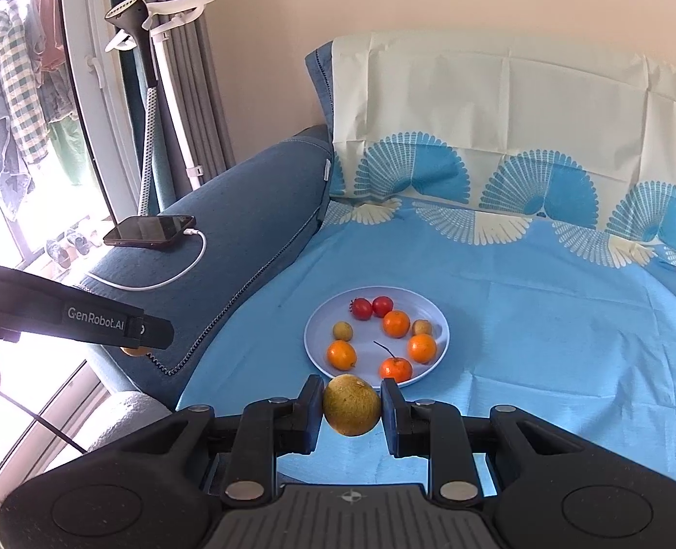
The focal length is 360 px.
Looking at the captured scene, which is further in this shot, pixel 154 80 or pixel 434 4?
pixel 154 80

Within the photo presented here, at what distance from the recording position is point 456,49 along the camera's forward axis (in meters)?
0.630

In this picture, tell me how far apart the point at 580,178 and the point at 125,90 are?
1.189 metres

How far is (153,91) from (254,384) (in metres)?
0.766

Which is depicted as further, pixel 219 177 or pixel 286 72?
pixel 286 72

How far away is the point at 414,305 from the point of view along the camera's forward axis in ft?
1.750

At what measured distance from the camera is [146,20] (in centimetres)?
61.8

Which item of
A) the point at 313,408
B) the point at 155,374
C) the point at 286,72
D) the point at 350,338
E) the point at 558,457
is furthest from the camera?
the point at 286,72

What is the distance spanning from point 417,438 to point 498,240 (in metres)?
0.664

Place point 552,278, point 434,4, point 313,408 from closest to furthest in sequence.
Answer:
point 313,408 < point 552,278 < point 434,4

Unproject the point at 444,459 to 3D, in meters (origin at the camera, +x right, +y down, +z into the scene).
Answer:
(0.022, 0.038, 0.066)

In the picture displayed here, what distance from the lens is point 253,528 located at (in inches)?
1.79

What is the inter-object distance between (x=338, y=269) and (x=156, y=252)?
31.5 centimetres

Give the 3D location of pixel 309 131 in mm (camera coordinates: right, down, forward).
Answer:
(-82, -394, 949)

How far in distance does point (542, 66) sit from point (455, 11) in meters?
0.255

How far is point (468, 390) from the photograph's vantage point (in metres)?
0.407

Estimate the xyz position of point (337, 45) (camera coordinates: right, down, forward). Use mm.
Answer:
(-7, -540, 736)

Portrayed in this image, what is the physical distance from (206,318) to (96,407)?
0.843 metres

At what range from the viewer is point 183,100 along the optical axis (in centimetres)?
93.3

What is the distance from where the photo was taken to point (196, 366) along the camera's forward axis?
17.26 inches

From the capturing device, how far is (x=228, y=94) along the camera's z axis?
1067mm

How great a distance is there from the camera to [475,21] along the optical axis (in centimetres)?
65.2

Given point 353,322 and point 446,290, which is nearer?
point 353,322
